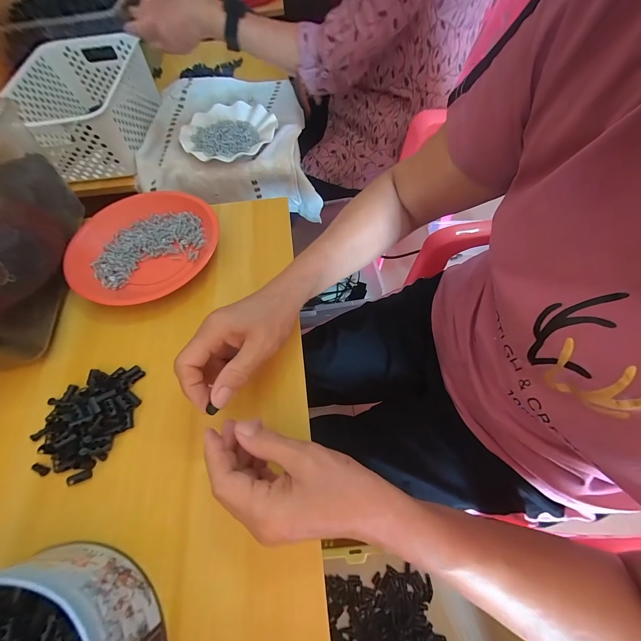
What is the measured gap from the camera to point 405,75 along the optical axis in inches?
22.20

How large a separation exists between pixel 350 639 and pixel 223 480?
2.224ft

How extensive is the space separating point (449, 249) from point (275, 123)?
1.349 ft

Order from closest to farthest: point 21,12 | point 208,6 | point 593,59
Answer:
point 593,59 < point 208,6 < point 21,12

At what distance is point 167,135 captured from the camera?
57.6 centimetres

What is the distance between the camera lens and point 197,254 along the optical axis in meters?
0.39

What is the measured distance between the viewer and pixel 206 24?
1.494 feet

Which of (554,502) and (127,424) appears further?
(554,502)

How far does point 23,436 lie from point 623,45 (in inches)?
21.35

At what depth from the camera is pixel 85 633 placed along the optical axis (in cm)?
16.6

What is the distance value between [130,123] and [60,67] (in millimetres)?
261

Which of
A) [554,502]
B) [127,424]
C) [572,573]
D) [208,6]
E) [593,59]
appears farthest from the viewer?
[208,6]

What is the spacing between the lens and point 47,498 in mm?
253

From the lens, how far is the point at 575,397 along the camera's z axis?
0.19 metres

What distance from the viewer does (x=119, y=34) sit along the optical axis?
0.55 meters

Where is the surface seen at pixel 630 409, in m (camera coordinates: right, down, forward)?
(0.182, 0.052, 0.161)

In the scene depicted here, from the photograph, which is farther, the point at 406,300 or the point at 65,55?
the point at 65,55

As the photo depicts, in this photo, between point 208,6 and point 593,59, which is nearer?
point 593,59

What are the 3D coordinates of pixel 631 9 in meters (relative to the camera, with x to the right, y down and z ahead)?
(0.157, -0.157, 0.139)

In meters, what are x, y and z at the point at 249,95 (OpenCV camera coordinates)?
(-0.160, -0.506, 0.620)

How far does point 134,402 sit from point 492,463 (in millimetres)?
427

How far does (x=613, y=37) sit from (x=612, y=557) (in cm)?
35.6

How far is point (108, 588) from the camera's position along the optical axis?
0.646 feet
